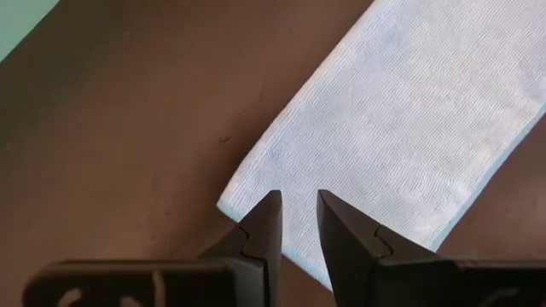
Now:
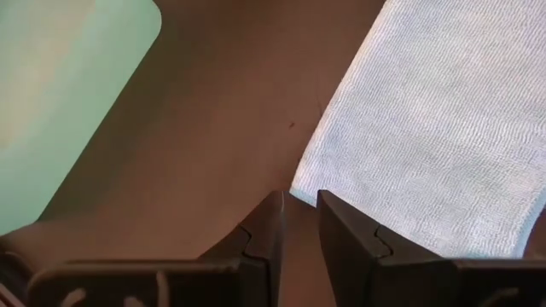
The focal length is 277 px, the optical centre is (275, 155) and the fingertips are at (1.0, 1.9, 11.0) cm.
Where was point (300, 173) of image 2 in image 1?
[233, 187]
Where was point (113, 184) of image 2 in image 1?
out of view
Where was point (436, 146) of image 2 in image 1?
[369, 180]
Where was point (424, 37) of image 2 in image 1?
[378, 74]
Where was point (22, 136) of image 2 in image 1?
out of view
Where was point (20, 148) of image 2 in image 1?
out of view
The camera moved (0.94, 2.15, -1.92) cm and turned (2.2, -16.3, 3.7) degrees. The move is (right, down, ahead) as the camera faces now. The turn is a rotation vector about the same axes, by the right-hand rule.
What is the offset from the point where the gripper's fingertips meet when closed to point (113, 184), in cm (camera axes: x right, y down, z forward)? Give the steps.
Same point in image 1: out of view, so can't triangulate
Depth ≈ 24.2 cm
Right of the camera ≈ -14.3 cm
Down from the camera ≈ 2.5 cm
Offset = (right, down, depth) - fingertips = (-14.3, 2.5, 24.2) - (1.0, 1.9, 11.0) = (-15.3, 0.6, 13.2) cm
If I closed now, would that point be between the fingertips? no
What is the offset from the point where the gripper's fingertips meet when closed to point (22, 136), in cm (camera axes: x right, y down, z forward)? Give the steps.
Same point in image 1: out of view, so can't triangulate
Depth ≈ 19.3 cm
Right of the camera ≈ -17.9 cm
Down from the camera ≈ -1.3 cm
Offset = (right, down, depth) - fingertips = (-17.9, -1.3, 19.3) - (1.0, 1.9, 11.0) = (-18.9, -3.2, 8.3) cm
If I closed now, would that point be between the fingertips? no
